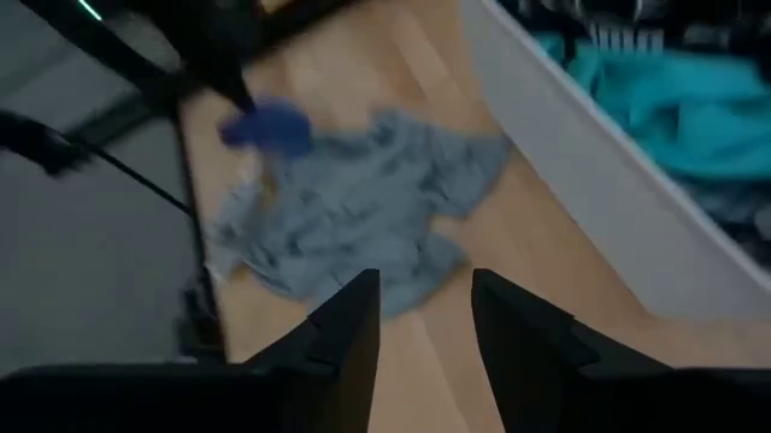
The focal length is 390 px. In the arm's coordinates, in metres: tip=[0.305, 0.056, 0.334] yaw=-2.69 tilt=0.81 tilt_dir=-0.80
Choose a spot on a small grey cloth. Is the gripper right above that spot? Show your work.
Small grey cloth: at (400, 172)
Going straight down, the gripper lands at: (499, 357)
Offset right in the image ≈ -0.092 m
Offset up in the image ≈ 0.211 m
Image right, in the arm's axes = (cos(yaw), sin(yaw)) = (cos(-2.69), sin(-2.69)) = (-0.900, -0.436)
Image up, in the arm's axes = (-sin(yaw), cos(yaw)) = (0.436, -0.900)
Move = offset right * image right + offset up * image up = -0.092 * (-0.900, -0.436) + 0.211 * (0.436, -0.900) = (0.175, -0.150) m
Target = tip + move = (0.305, 0.056) + (0.175, -0.150) = (0.480, -0.094) m
Length of the move = sqrt(0.175^2 + (-0.150)^2) = 0.230 m
Lined up (within 0.02 m)? 0.230 >= 0.02, so no
